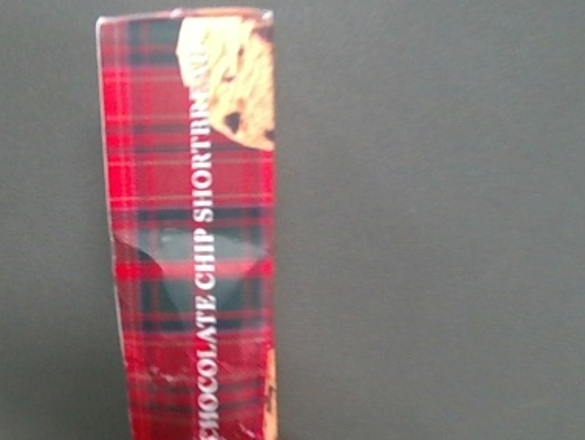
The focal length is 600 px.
How far is the counter at pixel (540, 183) away from the point at (386, 44)? Report lengths in centimeters. Answer: 8.1 centimeters
How far is it from the point at (420, 172) over to the point at (574, 287)? Report lengths in centimeters. Answer: 8.0 centimeters
Depth estimate for the counter at pixel (540, 183), please. Report lengths in centimeters. Answer: 24.8 centimeters
What's the distance from my viewpoint to the point at (420, 172)? Report lengths in centimeters. Answer: 24.2 centimeters
From where this photo was taken, how far away is the point at (181, 402)? Report lengths in centimeters. Answer: 16.2 centimeters
Given 36 centimeters, is the point at (98, 335) nearer the camera than that? Answer: yes
Is the point at (574, 287) less than 20 centimeters out from the lens? Answer: no
Quick one: depth of the point at (386, 44)? Report lengths in centimeters. Answer: 23.8 centimeters
